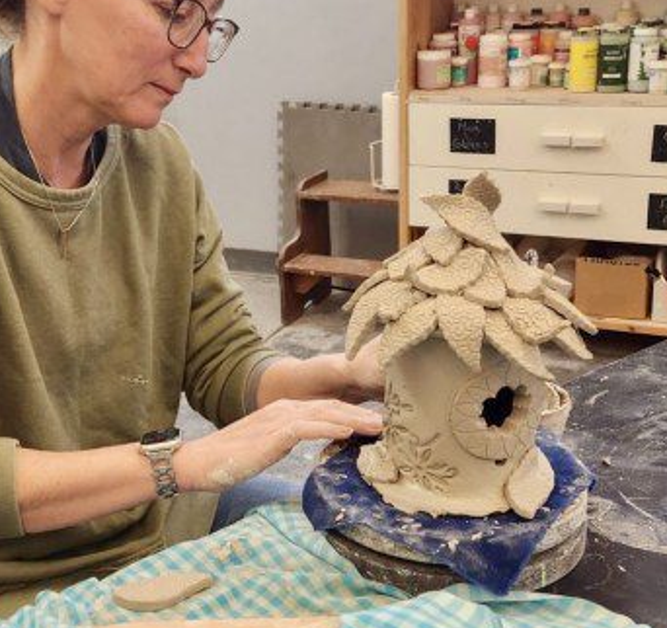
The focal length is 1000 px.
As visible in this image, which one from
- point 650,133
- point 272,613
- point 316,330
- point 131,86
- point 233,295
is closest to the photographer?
point 272,613

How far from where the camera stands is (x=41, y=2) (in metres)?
1.16

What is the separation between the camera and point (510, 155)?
3002 millimetres

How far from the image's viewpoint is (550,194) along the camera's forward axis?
9.84 ft

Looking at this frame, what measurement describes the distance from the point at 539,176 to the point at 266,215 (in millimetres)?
1354

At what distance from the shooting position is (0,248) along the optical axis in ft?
3.75

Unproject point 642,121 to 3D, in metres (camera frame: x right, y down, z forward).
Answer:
(0.86, -0.54, 2.84)

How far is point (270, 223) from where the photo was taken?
403cm

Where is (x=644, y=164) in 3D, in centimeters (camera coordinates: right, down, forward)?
(88, -42, 288)

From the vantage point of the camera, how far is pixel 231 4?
379cm

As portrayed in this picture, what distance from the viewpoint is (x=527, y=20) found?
3197 mm

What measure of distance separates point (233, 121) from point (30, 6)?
2777mm

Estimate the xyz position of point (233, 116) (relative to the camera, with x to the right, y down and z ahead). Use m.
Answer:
(-0.40, -0.78, 3.93)

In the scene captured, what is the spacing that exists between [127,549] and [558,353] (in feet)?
6.84

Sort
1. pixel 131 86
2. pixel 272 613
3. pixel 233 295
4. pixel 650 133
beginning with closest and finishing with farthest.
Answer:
1. pixel 272 613
2. pixel 131 86
3. pixel 233 295
4. pixel 650 133

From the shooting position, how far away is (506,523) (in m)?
0.96

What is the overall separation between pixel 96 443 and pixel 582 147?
201 cm

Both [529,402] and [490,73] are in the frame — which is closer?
[529,402]

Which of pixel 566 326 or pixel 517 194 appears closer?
pixel 566 326

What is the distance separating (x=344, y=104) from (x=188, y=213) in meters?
2.42

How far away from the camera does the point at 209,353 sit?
1.43 meters

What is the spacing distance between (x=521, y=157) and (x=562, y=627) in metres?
2.27

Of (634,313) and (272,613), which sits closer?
(272,613)
